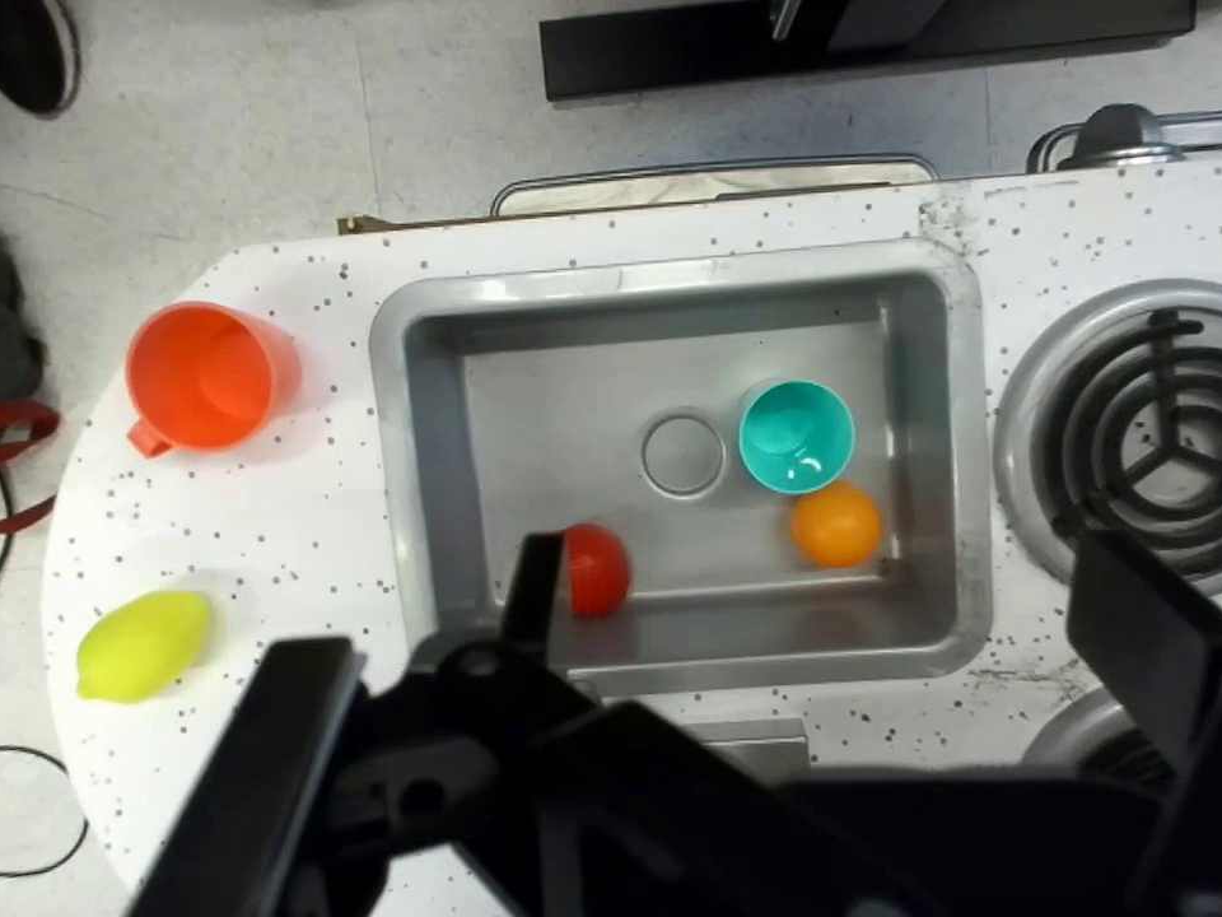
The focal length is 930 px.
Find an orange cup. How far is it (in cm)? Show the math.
Pixel: (195, 380)
Endpoints: (209, 303), (217, 452)
Span in the image = √((217 - 209)² + (452 - 303)²) = 149 px
Physical span ≈ 5.8 cm
Depth = focal length × physical span / span in the image = 930 × 5.8 / 149 = 36.2 cm
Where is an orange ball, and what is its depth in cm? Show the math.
Pixel: (838, 524)
Endpoints: (791, 524), (882, 524)
Span in the image = 882 - 791 = 91 px
Physical span ≈ 4.1 cm
Depth = focal length × physical span / span in the image = 930 × 4.1 / 91 = 41.9 cm
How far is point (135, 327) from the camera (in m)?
0.92
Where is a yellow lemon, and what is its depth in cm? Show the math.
Pixel: (141, 647)
Endpoints: (145, 595), (145, 701)
Span in the image = 701 - 595 = 106 px
Physical span ≈ 4.3 cm
Depth = focal length × physical span / span in the image = 930 × 4.3 / 106 = 37.7 cm
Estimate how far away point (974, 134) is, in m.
0.88
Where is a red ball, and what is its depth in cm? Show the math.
Pixel: (596, 571)
Endpoints: (593, 525), (601, 617)
Span in the image = √((601 - 593)² + (617 - 525)²) = 92 px
Physical span ≈ 4.4 cm
Depth = focal length × physical span / span in the image = 930 × 4.4 / 92 = 44.5 cm
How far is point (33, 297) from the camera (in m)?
0.92
